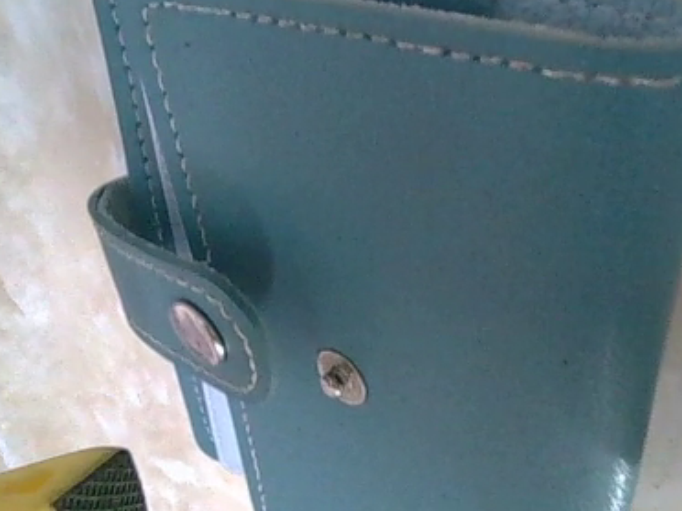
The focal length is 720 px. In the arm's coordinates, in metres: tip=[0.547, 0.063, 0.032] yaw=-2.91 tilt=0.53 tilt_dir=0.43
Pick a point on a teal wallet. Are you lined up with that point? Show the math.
Teal wallet: pixel (422, 315)
Going straight down, the gripper lands at: (456, 464)
Gap right in the image: about -0.005 m
Gap up in the image: about 0.024 m
Image right, in the arm's axes = (cos(yaw), sin(yaw)) = (cos(-2.91), sin(-2.91)) = (-0.973, -0.230)
Image up, in the arm's axes = (-sin(yaw), cos(yaw)) = (0.230, -0.973)
Move = gap right * image right + gap up * image up = -0.005 * (-0.973, -0.230) + 0.024 * (0.230, -0.973) = (0.010, -0.022) m
Target = tip + move = (0.547, 0.063) + (0.010, -0.022) = (0.557, 0.041) m
Length of the move = sqrt(0.010^2 + (-0.022)^2) = 0.024 m
Lined up (within 0.02 m)? 0.024 >= 0.02, so no
